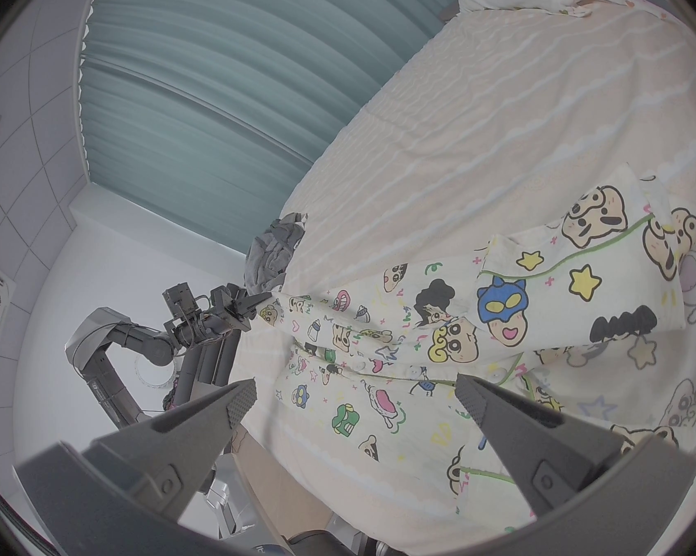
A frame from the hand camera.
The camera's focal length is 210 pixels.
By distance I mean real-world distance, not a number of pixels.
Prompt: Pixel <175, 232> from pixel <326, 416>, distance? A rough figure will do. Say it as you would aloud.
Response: two thousand nine hundred four millimetres

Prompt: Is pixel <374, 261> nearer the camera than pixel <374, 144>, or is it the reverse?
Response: pixel <374, 261>

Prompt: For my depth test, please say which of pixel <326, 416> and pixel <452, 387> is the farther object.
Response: pixel <326, 416>

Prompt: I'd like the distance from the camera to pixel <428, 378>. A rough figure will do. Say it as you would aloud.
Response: one hundred ninety-two millimetres

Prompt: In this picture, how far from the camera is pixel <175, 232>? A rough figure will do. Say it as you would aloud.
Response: two thousand one hundred forty-nine millimetres

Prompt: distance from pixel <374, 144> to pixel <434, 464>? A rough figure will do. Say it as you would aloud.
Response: six hundred eighty-three millimetres

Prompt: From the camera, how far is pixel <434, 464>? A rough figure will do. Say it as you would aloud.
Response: one hundred forty-three millimetres

